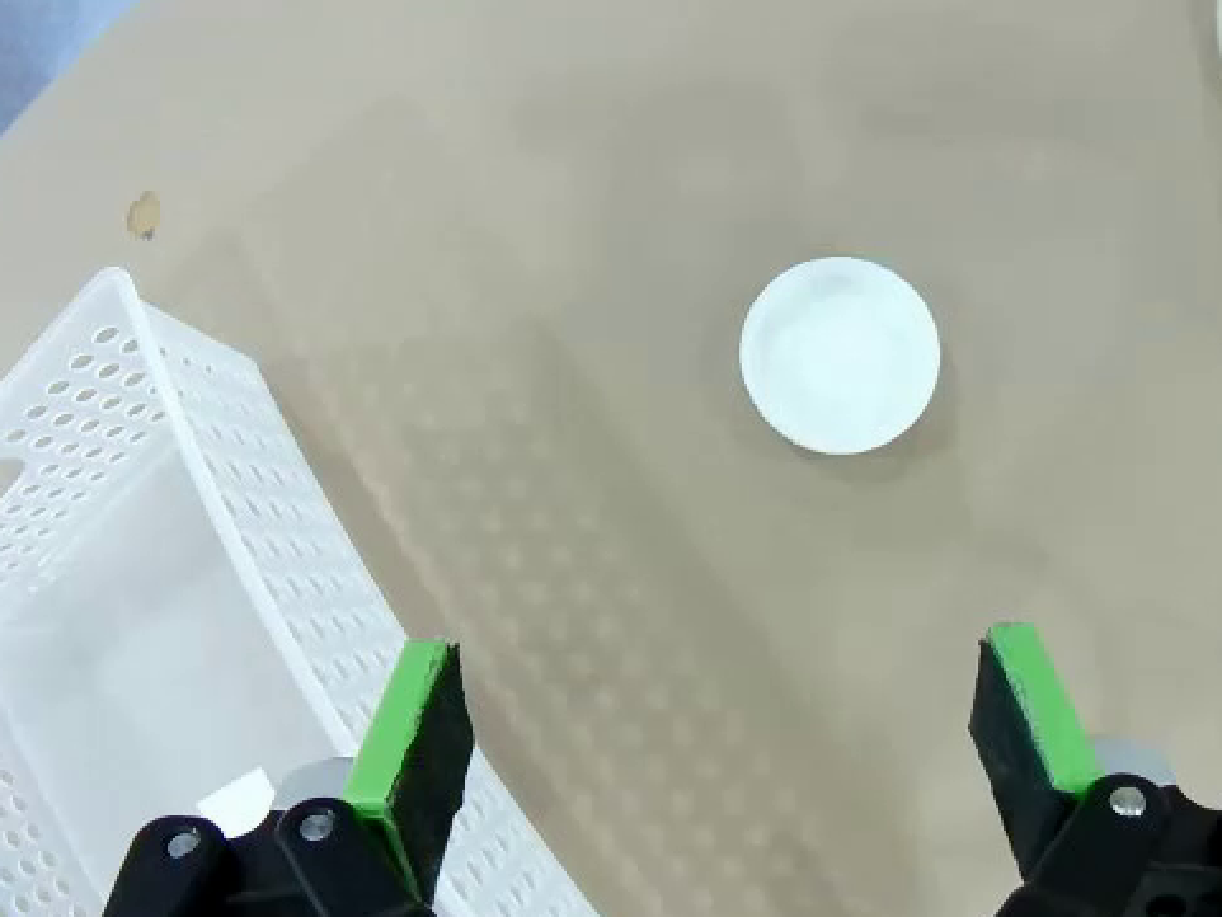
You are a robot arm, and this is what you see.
Operator: With the gripper opened to 8.9 cm, will the small white round disc seen at (839, 334) fit between the fingers? Reply YES or NO.
Robot: YES
Operator: Estimate how far the white basket seen at (161, 623) lies from the small white round disc seen at (839, 334) in the physical scene. I need it in cm. No need to be exact. Leave out the unit.
Robot: 24
